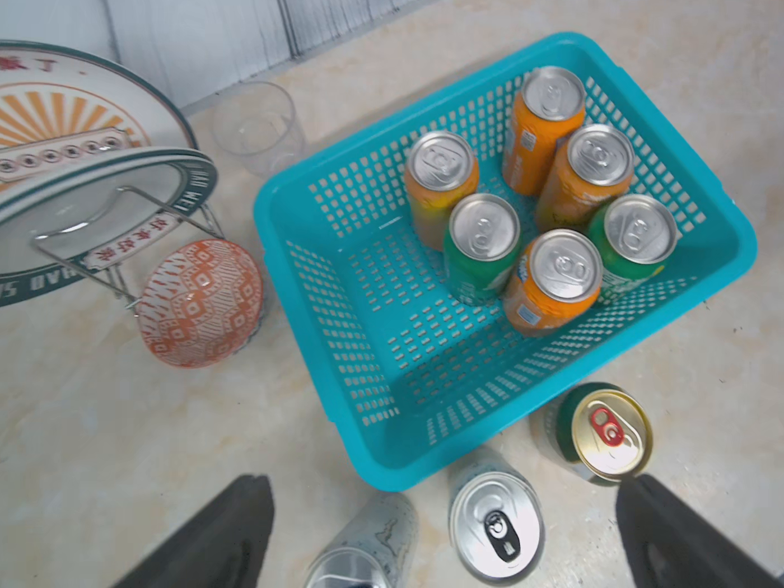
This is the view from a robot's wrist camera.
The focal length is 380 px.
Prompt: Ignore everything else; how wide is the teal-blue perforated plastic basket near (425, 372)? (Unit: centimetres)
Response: Approximately 35.4 cm

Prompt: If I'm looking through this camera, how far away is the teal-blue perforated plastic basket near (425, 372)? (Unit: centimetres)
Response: Approximately 37.4 cm

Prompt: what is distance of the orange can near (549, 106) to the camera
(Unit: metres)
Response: Approximately 0.323 m

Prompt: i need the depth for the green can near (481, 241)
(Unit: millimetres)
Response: Approximately 292 mm

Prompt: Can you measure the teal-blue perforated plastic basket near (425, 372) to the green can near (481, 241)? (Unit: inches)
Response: Approximately 5.8 in

